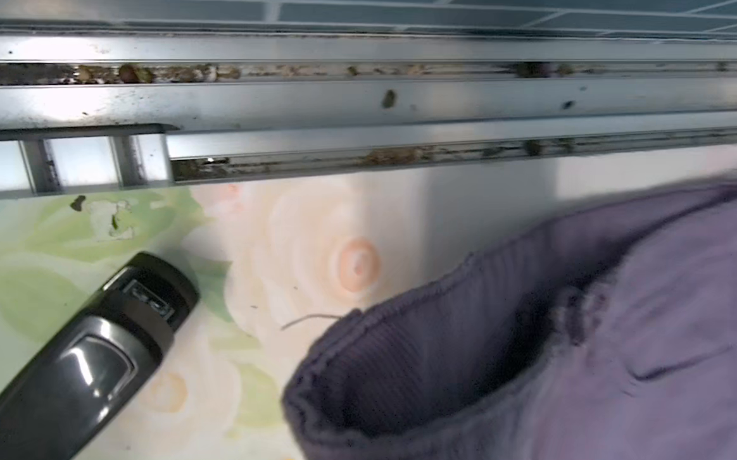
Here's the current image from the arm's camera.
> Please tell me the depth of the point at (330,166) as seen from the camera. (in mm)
about 197 mm
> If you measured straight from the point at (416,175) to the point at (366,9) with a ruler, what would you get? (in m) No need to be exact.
about 0.07 m
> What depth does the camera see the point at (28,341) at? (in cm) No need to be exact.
about 17 cm
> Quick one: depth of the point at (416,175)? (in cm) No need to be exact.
about 20 cm
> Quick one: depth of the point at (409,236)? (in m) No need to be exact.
about 0.20 m
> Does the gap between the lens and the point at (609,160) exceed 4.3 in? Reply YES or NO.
YES
